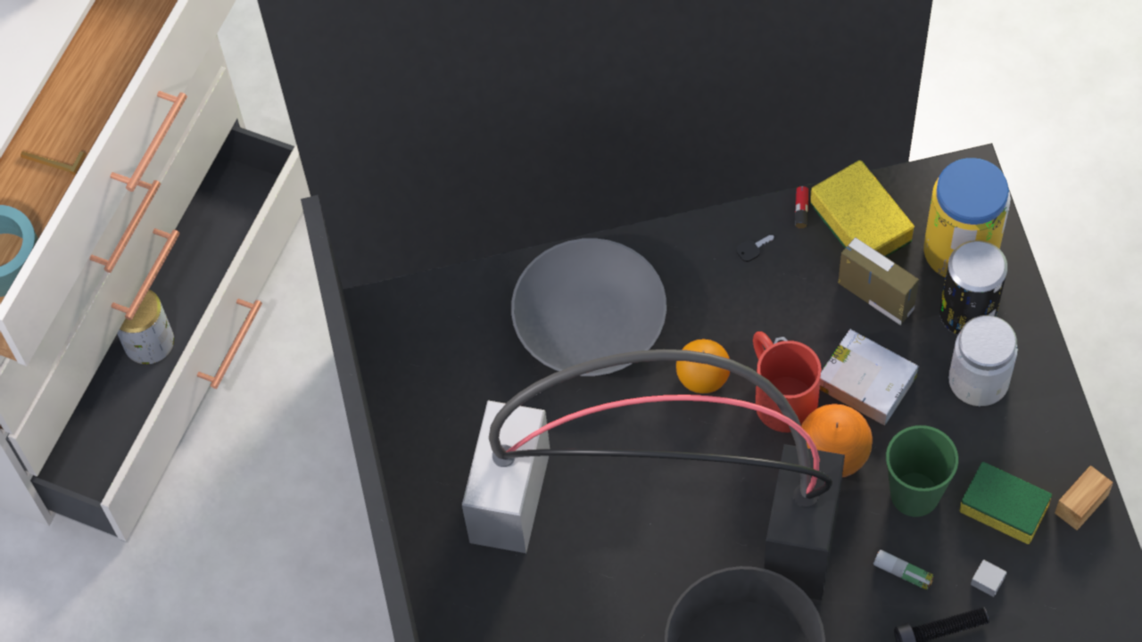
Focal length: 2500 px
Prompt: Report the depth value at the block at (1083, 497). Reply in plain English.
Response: That's 2.77 m.

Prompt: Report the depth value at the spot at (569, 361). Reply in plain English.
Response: That's 2.90 m.

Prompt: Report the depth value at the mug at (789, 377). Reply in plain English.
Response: That's 2.88 m.

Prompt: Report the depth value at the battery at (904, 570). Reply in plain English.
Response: That's 2.76 m.

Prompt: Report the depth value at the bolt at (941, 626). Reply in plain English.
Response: That's 2.72 m.

